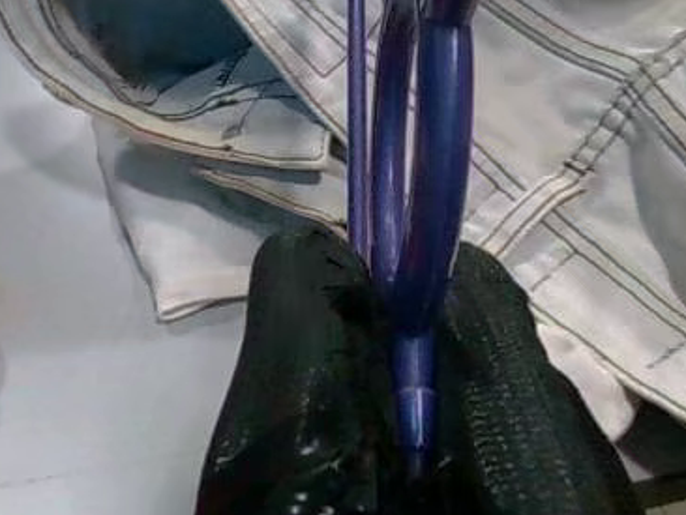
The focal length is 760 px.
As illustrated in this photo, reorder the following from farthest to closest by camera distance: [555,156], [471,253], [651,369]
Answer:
[555,156] → [651,369] → [471,253]

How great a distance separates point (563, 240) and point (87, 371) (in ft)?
0.568

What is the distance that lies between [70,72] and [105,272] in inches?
3.47

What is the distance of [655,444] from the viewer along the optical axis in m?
0.239

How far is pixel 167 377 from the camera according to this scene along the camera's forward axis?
26.5cm

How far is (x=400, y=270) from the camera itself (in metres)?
0.068

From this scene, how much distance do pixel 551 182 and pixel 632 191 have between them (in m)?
0.027

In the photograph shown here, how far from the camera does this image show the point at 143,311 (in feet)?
0.954

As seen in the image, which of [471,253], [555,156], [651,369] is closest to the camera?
[471,253]

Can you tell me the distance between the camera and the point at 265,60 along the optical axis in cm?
29.8

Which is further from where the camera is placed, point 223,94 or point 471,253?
point 223,94

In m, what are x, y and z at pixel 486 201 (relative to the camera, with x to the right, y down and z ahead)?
(0.051, -0.021, 0.273)

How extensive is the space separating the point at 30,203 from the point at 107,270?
0.229 ft

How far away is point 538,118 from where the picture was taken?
279mm

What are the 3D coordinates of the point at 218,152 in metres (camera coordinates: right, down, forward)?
(-0.047, -0.040, 0.281)

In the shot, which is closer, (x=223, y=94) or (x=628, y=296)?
(x=628, y=296)

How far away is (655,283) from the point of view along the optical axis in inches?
9.94

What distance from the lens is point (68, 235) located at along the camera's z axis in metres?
0.329

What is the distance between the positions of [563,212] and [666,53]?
0.067 meters

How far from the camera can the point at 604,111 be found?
0.269m

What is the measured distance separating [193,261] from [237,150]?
4.8cm

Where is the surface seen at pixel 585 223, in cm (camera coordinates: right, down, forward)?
(8.4, -1.2, 26.4)

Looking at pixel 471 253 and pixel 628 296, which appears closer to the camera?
pixel 471 253
